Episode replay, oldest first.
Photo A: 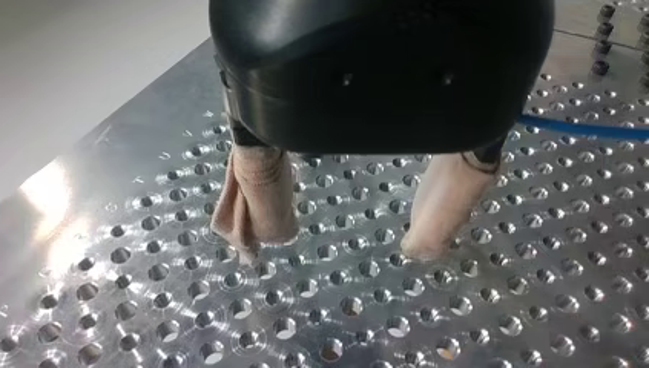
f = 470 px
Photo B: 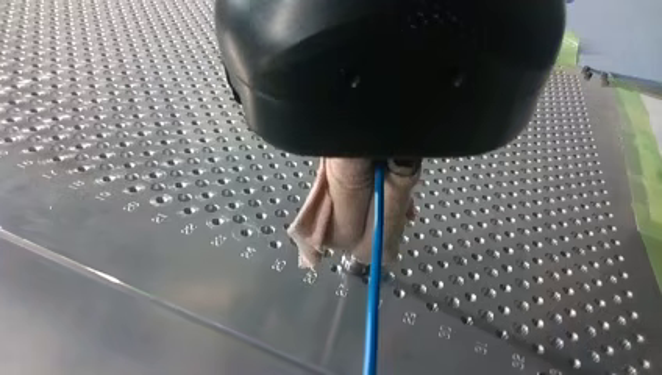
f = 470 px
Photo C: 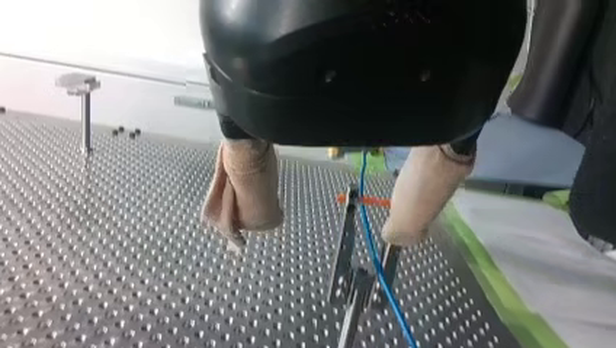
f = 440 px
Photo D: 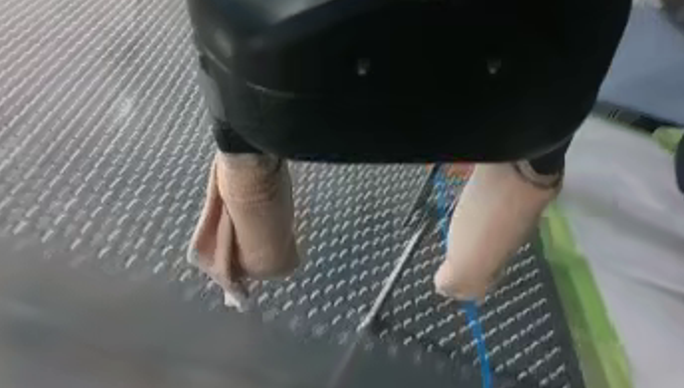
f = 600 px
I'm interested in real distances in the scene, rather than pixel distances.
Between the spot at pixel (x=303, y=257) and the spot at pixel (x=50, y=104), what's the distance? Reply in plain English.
The real-world distance between the spot at pixel (x=303, y=257) and the spot at pixel (x=50, y=104) is approximately 27.3 cm.
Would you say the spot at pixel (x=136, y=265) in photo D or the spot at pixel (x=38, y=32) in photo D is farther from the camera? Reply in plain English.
Depth comparison of the spot at pixel (x=136, y=265) in photo D and the spot at pixel (x=38, y=32) in photo D: the farther is the spot at pixel (x=38, y=32) in photo D.
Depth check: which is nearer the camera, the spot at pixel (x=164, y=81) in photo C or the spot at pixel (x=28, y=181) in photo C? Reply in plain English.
Checking the spot at pixel (x=164, y=81) in photo C against the spot at pixel (x=28, y=181) in photo C, the one with less depth is the spot at pixel (x=28, y=181) in photo C.
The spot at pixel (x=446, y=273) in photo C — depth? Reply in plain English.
As far as I can tell, the spot at pixel (x=446, y=273) in photo C is 51.4 cm from the camera.
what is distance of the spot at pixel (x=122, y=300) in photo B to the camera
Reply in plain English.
The photo places the spot at pixel (x=122, y=300) in photo B at a depth of 23.5 cm.
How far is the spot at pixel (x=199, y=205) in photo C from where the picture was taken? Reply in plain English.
The spot at pixel (x=199, y=205) in photo C sits 56.8 cm from the camera.
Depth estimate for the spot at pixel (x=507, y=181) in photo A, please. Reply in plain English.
The spot at pixel (x=507, y=181) in photo A has a depth from the camera of 24.1 cm.
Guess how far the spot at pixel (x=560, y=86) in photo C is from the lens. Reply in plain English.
The spot at pixel (x=560, y=86) in photo C is at a depth of 122.4 cm.
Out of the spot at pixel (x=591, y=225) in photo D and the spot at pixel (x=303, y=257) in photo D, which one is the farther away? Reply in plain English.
Ranking the spot at pixel (x=591, y=225) in photo D and the spot at pixel (x=303, y=257) in photo D by depth, the farther comes out as the spot at pixel (x=591, y=225) in photo D.
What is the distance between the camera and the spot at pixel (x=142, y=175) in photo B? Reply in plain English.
Relative to the camera, the spot at pixel (x=142, y=175) in photo B sits at a depth of 32.0 cm.
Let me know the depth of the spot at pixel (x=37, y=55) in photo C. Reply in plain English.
The spot at pixel (x=37, y=55) in photo C appears at a camera distance of 124.8 cm.
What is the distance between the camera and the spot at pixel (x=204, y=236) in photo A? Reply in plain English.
The estimated depth of the spot at pixel (x=204, y=236) in photo A from the camera is 21.3 cm.
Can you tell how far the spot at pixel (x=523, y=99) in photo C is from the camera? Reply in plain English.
The depth of the spot at pixel (x=523, y=99) in photo C is 130.6 cm.
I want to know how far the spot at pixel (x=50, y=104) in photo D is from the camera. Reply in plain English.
Measured from the camera, the spot at pixel (x=50, y=104) in photo D is 55.6 cm away.
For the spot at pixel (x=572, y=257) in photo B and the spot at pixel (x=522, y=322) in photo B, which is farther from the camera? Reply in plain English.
Between the spot at pixel (x=522, y=322) in photo B and the spot at pixel (x=572, y=257) in photo B, the one that lies farther from the camera is the spot at pixel (x=572, y=257) in photo B.
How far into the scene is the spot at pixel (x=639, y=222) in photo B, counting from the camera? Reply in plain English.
The camera is separated from the spot at pixel (x=639, y=222) in photo B by 39.5 cm.
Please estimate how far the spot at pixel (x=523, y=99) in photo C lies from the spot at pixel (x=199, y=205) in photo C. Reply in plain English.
The Euclidean distance from the spot at pixel (x=523, y=99) in photo C to the spot at pixel (x=199, y=205) in photo C measures 110.1 cm.
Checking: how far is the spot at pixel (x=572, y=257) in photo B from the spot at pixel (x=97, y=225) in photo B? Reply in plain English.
The direct distance between the spot at pixel (x=572, y=257) in photo B and the spot at pixel (x=97, y=225) in photo B works out to 31.1 cm.
